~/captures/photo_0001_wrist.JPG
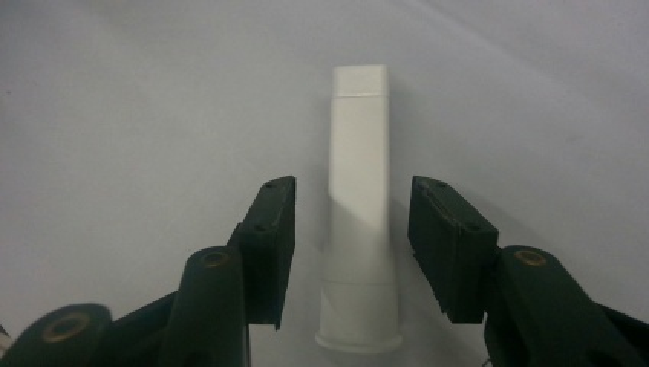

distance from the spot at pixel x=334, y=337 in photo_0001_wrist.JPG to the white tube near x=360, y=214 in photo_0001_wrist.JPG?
~1.4 inches

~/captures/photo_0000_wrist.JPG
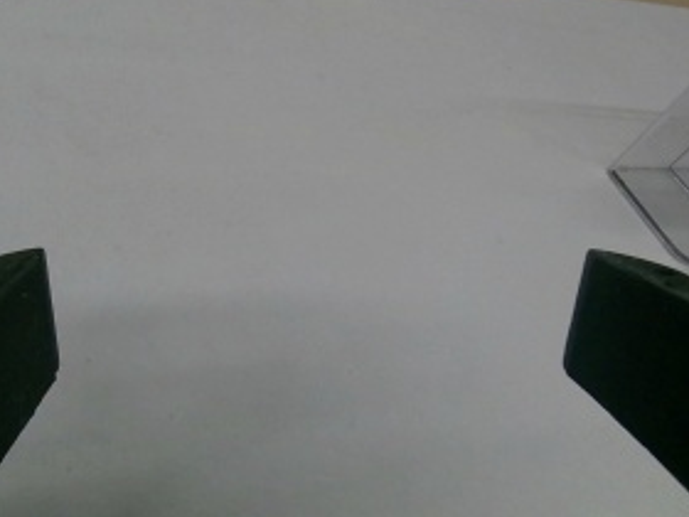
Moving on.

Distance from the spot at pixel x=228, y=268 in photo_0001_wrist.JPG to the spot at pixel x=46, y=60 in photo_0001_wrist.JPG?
Straight line: 6.9 inches.

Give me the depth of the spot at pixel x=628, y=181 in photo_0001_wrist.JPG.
Maybe 4.3 inches.

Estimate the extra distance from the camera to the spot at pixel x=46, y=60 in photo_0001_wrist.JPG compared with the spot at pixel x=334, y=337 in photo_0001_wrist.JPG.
I'd say 2.9 inches.

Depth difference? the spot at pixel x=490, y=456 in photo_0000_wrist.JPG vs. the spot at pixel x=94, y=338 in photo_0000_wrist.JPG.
Around 0.9 inches, I think.

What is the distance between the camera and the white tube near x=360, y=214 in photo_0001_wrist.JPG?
The camera is 3.7 inches from the white tube near x=360, y=214 in photo_0001_wrist.JPG.

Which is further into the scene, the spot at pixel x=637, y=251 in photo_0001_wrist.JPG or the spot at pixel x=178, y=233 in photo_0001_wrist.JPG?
The spot at pixel x=178, y=233 in photo_0001_wrist.JPG is the more distant one.

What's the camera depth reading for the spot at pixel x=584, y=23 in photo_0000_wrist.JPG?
The camera is 15.2 inches from the spot at pixel x=584, y=23 in photo_0000_wrist.JPG.

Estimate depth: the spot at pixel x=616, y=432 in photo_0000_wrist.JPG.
Roughly 6.9 inches from the viewpoint.

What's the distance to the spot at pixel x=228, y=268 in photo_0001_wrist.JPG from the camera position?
Approximately 2.5 inches.

